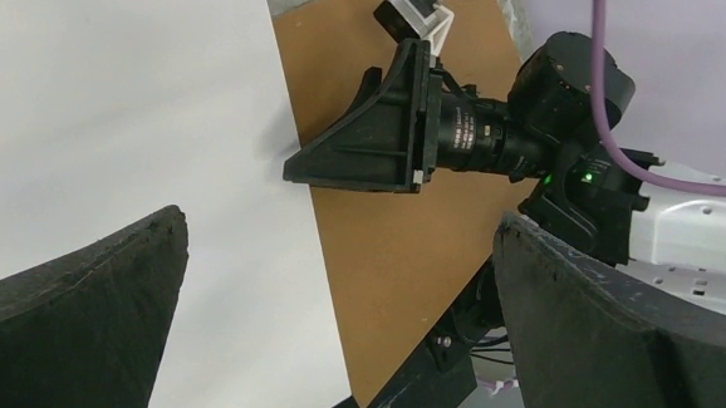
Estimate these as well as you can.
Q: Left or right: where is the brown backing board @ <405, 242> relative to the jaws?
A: right
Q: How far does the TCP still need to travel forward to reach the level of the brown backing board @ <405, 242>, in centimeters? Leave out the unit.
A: 16.8
